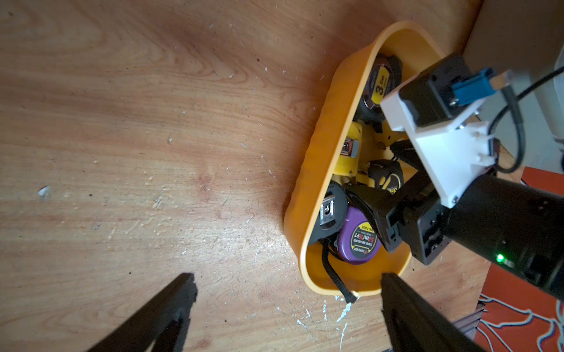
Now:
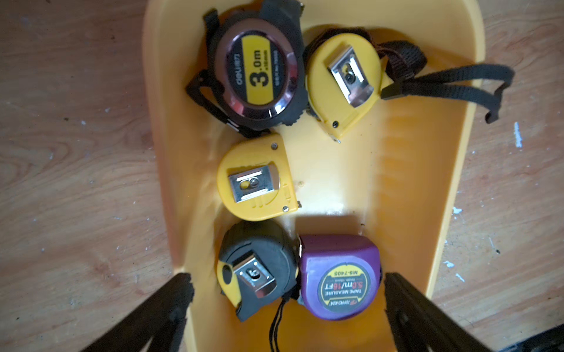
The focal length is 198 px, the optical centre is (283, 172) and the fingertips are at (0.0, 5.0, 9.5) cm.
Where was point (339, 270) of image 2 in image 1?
[365, 225]
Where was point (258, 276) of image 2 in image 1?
[327, 213]
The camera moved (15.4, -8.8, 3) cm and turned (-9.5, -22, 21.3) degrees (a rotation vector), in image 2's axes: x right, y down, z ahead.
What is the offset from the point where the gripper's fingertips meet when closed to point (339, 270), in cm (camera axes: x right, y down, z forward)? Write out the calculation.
In image 1: (365, 225)
Lens distortion: small
With the camera's turn undone = (365, 225) rotated by (9.5, 22, -21.3) degrees = (486, 143)
Parallax in x = 486 - 339 = 147 px
Pixels from centre = 486 - 283 = 203 px
Depth = (focal length * move right - pixels from centre * move ahead) / parallax = (198 * 15.4 - 203 * 3) / 147 = (3049.2 - 609) / 147 = 2440.2 / 147 = 16.6 cm
Right of the camera ~ 4.7 cm
Down from the camera ~ 7.8 cm
Offset = (right, down, depth) - fingertips = (4.7, 7.8, 16.6) - (0.0, 5.0, 9.5) = (4.7, 2.8, 7.1) cm
If I closed now, would that point be between the fingertips? no
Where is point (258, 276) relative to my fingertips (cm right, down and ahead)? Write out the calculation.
In image 1: (327, 213)
Lens distortion: small
With the camera's turn undone = (327, 213) rotated by (9.5, 22, -21.3) degrees = (425, 147)
Parallax in x = 425 - 258 = 167 px
Pixels from centre = 425 - 283 = 142 px
Depth = (focal length * move right - pixels from centre * move ahead) / parallax = (198 * 15.4 - 142 * 3) / 167 = (3049.2 - 426) / 167 = 2623.2 / 167 = 15.7 cm
Right of the camera ~ -2.0 cm
Down from the camera ~ 7.8 cm
Offset = (right, down, depth) - fingertips = (-2.0, 7.8, 15.7) - (0.0, 5.0, 9.5) = (-2.0, 2.8, 6.2) cm
If I closed now, would that point be between the fingertips? no
